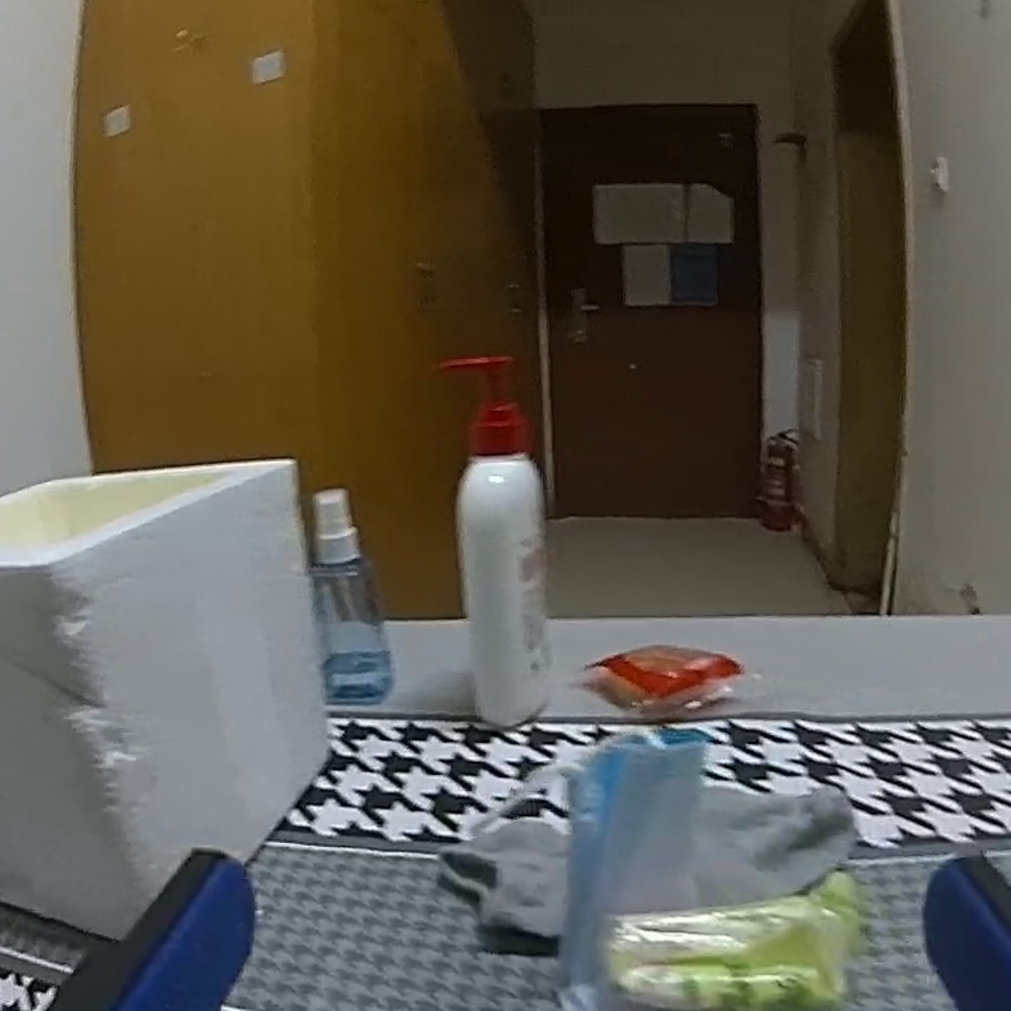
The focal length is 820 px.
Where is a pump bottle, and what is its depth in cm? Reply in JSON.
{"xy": [502, 570], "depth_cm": 42.6}
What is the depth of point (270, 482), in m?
0.352
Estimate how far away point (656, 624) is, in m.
0.598
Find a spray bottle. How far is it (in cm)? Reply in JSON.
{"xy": [347, 602], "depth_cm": 47.9}
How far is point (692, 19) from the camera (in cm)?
314.5
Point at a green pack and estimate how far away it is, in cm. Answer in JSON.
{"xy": [747, 948], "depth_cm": 23.0}
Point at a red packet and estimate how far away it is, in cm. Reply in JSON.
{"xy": [664, 675], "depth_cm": 46.2}
